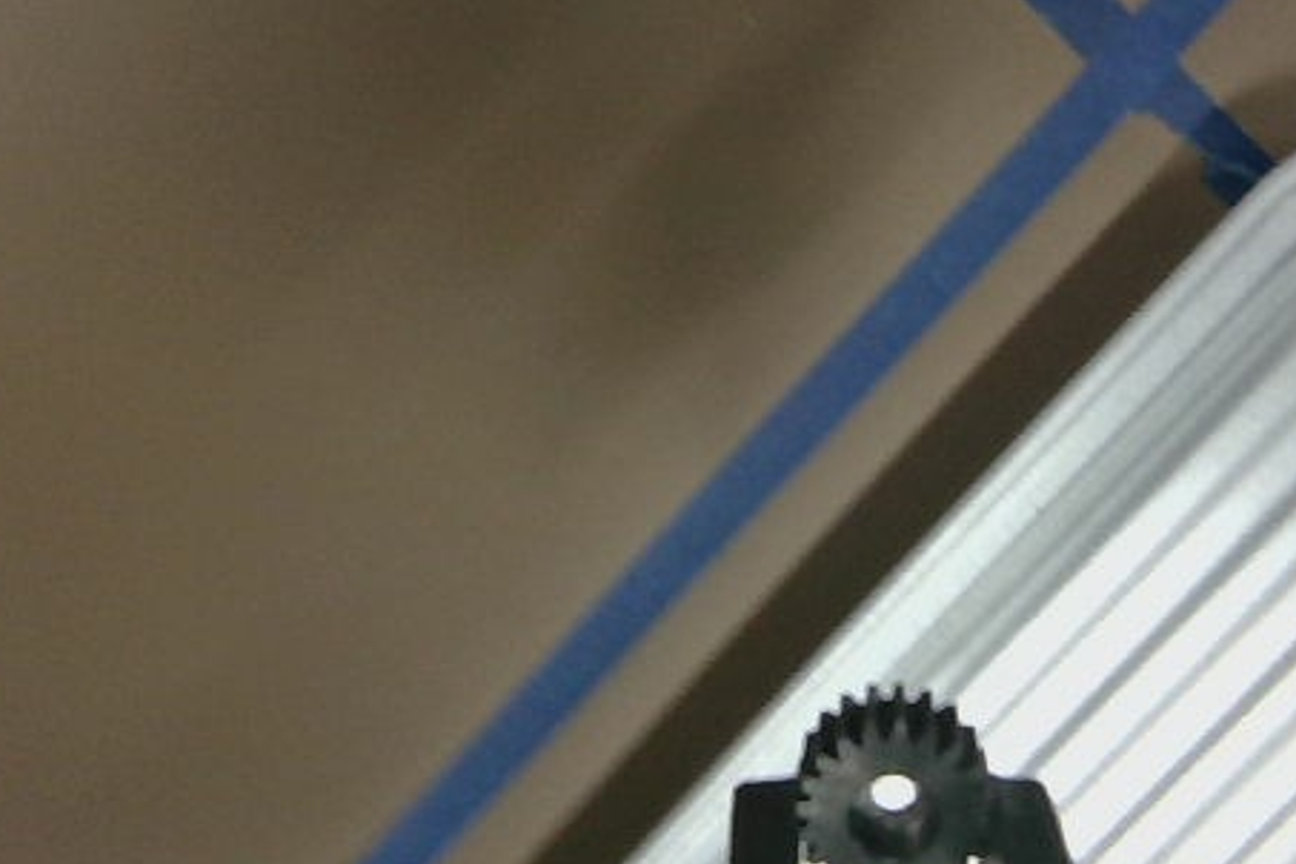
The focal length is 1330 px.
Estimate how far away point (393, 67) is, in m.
0.203
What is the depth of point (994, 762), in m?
0.227
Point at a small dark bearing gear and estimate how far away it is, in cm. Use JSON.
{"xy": [894, 773], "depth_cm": 15.1}
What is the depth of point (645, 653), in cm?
22.3
